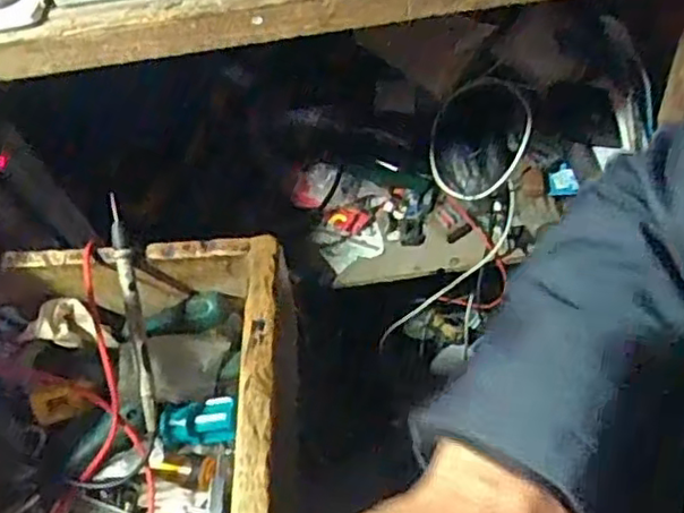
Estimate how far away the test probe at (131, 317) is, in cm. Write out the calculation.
Opposite edges: (112, 194), (155, 433)
Actual span: about 15.1 cm
Span in the image = sqrt((155 - 112)^2 + (433 - 194)^2) = 243 px
Focal length: about 700 px
Depth = focal length * actual span / span in the image = 700 * 15.1 / 243 = 43.5 cm
